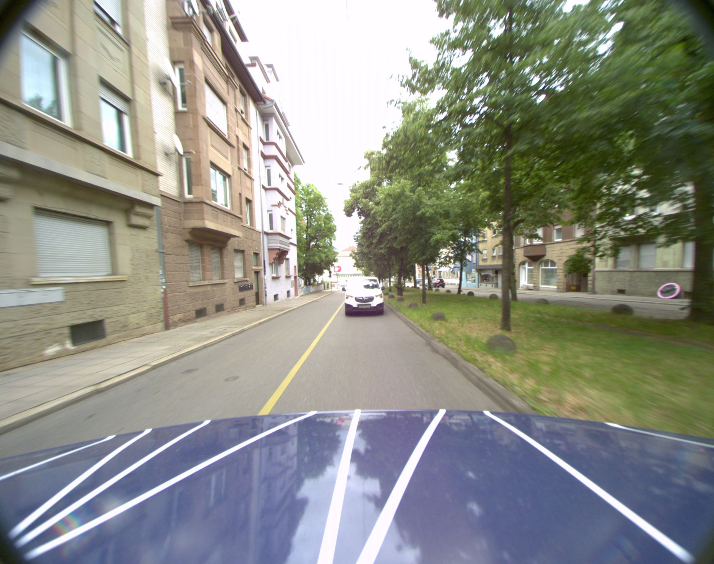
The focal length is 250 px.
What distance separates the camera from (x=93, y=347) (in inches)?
247

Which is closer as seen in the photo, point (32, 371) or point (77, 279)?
point (32, 371)

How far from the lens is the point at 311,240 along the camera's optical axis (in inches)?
1511

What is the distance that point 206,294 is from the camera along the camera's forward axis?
35.9 ft

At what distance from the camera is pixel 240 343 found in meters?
7.62

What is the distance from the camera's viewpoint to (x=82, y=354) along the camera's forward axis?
19.7 feet

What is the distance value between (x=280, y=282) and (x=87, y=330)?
15.0 metres

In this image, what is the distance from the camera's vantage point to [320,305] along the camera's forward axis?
60.4 ft

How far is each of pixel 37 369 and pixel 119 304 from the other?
2.19 meters

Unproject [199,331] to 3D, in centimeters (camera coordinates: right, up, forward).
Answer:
(-582, -171, 917)

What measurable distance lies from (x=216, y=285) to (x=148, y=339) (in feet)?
13.4

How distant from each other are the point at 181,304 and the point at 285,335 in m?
4.49

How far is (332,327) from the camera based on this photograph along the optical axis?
30.7 feet

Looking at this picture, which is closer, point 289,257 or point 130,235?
point 130,235

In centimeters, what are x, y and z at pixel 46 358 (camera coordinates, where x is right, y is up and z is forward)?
(-666, -157, 535)

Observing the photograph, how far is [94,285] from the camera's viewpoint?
248 inches

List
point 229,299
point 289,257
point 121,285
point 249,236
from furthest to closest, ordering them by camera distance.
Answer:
point 289,257 → point 249,236 → point 229,299 → point 121,285

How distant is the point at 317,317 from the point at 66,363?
794 cm

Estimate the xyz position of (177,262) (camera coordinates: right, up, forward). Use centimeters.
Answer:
(-669, 84, 926)

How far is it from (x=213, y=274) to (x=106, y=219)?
517 cm

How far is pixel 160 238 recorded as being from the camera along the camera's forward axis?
335 inches

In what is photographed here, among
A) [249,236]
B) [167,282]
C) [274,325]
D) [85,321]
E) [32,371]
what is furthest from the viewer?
[249,236]

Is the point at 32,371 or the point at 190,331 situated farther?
the point at 190,331
